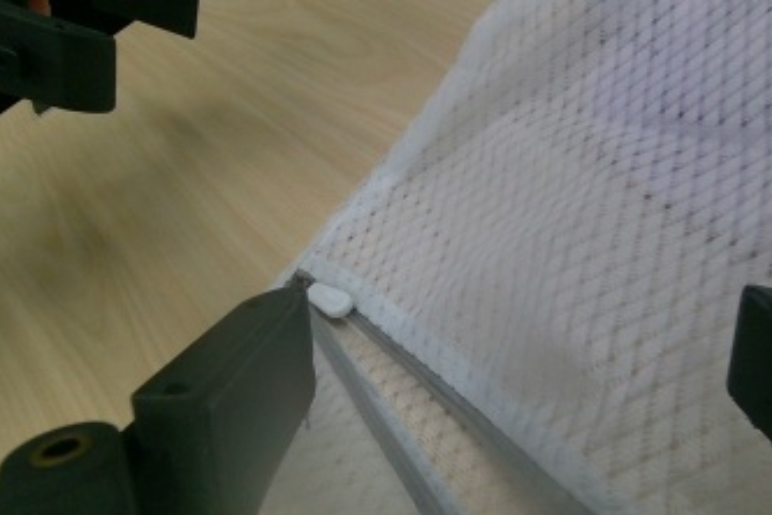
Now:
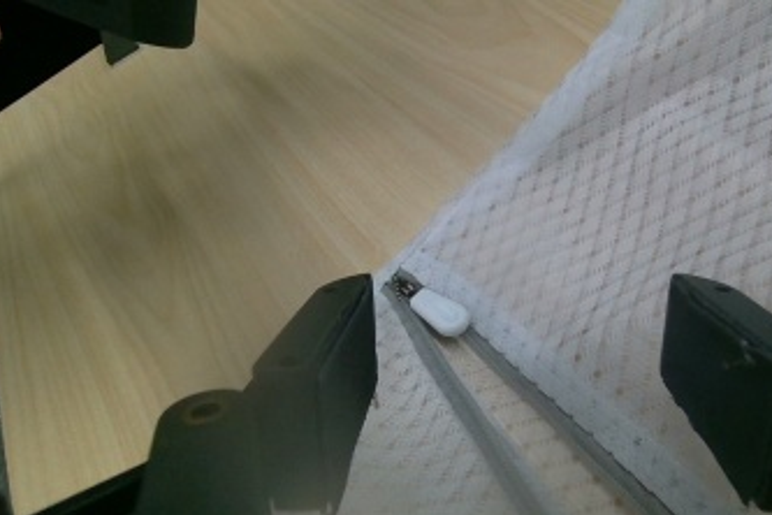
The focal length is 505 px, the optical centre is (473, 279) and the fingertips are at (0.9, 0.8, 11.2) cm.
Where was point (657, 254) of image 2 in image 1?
[495, 238]
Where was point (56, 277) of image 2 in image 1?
out of view
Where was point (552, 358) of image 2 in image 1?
[419, 328]
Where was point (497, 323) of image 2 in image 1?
[374, 303]
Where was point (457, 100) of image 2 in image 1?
[347, 128]
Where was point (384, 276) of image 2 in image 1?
[285, 276]
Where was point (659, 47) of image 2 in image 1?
[489, 78]
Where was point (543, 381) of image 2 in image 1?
[416, 350]
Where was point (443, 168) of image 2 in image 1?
[335, 184]
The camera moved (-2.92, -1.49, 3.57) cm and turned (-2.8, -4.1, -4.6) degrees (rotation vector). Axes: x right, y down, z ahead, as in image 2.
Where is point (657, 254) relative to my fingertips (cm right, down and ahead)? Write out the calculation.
Same point in image 1: (495, 238)
Lens distortion: small
With the camera's turn undone = (495, 238) rotated by (2.8, 4.1, 4.6) degrees = (536, 216)
Shift in x = 536 - 657 = -121 px
Pixels from centre = 536 - 473 = 63 px
Depth = (focal length · move right - pixels from centre · move ahead) / shift = (505 · (-2.92) - 63 · 3.57) / (-121) = (-1474.6 - 224.91) / (-121) = -1699.51 / (-121) = 14.0 cm
Right of the camera = (x - centre x) · depth / focal length = (657 - 473) · 14.0 / 505 = 5.1 cm
Down from the camera = (y - centre y) · depth / focal length = (254 - 279) · 14.0 / 505 = -0.7 cm
From the fingertips = (right, down, depth) - fingertips = (5.1, -0.7, 14.0) - (0.9, 0.8, 11.2) = (4.2, -1.5, 2.8) cm
Between the fingers? no
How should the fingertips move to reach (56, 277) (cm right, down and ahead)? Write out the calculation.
Same point in image 1: out of view, so can't triangulate
Depth ≈ 21.4 cm
Right of the camera ≈ -17.9 cm
Down from the camera ≈ -0.1 cm
From the fingertips = (right, down, depth) - fingertips = (-17.9, -0.1, 21.4) - (0.9, 0.8, 11.2) = (-18.8, -0.9, 10.2) cm
Between the fingers? no
